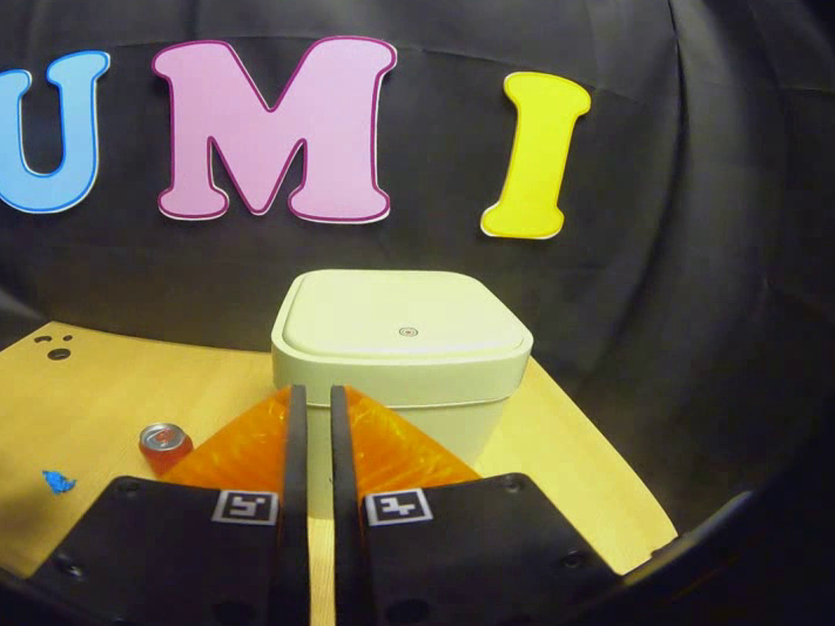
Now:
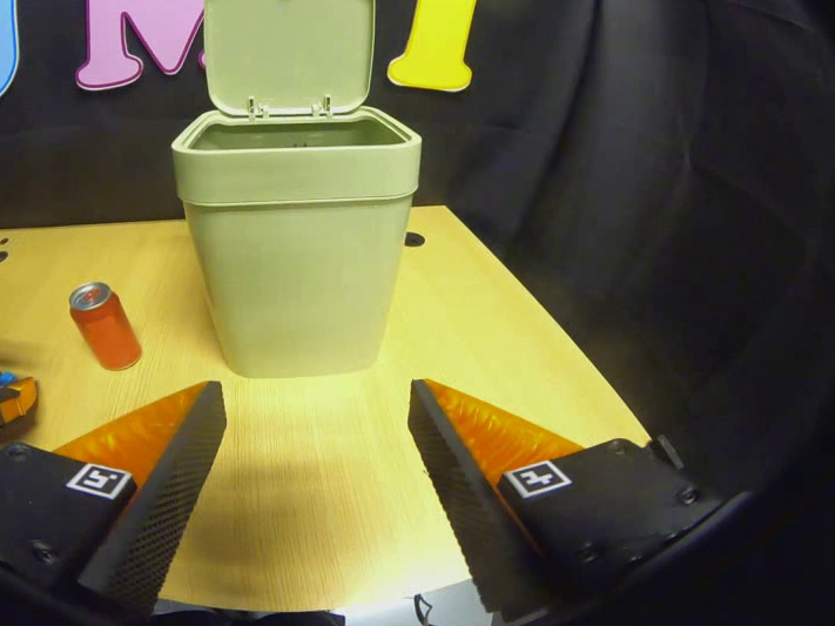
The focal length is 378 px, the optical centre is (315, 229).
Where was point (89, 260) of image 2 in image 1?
[157, 380]
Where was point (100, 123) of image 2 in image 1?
[180, 253]
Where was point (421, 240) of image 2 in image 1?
hidden
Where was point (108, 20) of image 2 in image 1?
[194, 143]
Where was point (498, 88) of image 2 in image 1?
[587, 228]
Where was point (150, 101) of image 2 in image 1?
[234, 239]
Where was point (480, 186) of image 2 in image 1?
[563, 328]
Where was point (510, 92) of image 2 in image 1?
[598, 231]
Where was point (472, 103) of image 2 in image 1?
[560, 246]
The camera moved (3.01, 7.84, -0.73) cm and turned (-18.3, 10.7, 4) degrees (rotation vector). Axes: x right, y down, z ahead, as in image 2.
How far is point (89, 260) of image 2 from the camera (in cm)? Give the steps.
In image 1: (157, 380)
Lens distortion: too large to triangulate
Estimated depth ≈ 60.2 cm
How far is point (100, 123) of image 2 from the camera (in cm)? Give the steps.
In image 1: (180, 253)
Lens distortion: too large to triangulate
Estimated depth ≈ 54.1 cm
